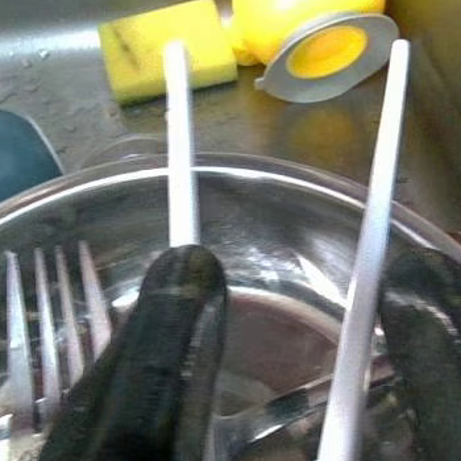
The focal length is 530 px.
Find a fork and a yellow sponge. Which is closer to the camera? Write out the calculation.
Fork: pixel (33, 410), depth ~ 11.5 cm
Yellow sponge: pixel (133, 41), depth ~ 39.0 cm
Comparison: 11.5 < 39.0
Closer: fork
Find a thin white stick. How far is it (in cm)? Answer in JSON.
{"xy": [337, 456], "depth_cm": 9.7}
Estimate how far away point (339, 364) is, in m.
0.103
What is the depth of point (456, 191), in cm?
32.3
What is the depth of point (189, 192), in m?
0.128
